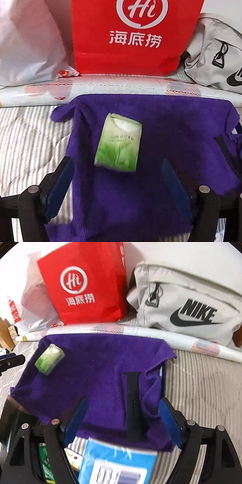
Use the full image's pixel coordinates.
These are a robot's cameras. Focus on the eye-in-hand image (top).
Q1. Say the depth of the purple towel located at column 146, row 145. Tell me briefly.
A1. Close to 23cm.

Q2. Work out which of the grey Nike bag located at column 227, row 59 and the green tissue pack located at column 118, row 145 is closer to the camera. Tell me briefly.
A2. Going with the green tissue pack.

Q3. What's the actual width across the green tissue pack located at column 118, row 145? Tell me briefly.
A3. About 5cm, judging by the image.

Q4. the black watch strap located at column 223, row 148 or the red paper bag located at column 135, row 12 nearer to camera
Tell me briefly.
A4. Going with the red paper bag.

